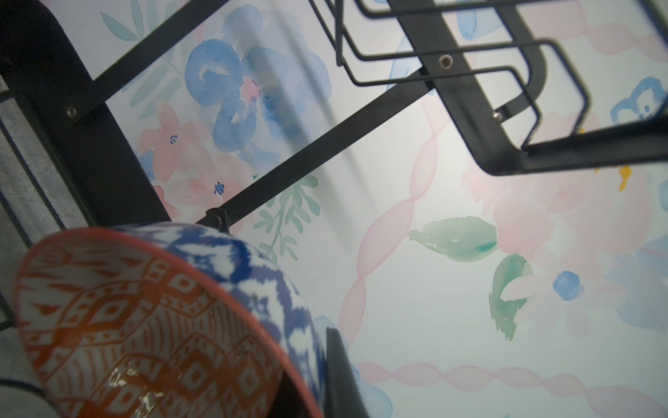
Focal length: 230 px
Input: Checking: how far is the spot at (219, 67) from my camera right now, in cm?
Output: about 23.8cm
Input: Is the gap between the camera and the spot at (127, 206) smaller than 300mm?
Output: yes
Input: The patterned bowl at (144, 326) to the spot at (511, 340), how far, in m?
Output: about 0.338m
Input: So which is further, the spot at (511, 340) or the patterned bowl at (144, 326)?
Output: the spot at (511, 340)
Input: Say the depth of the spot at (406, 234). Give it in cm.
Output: about 24.8cm
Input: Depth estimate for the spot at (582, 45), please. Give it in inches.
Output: about 8.8in
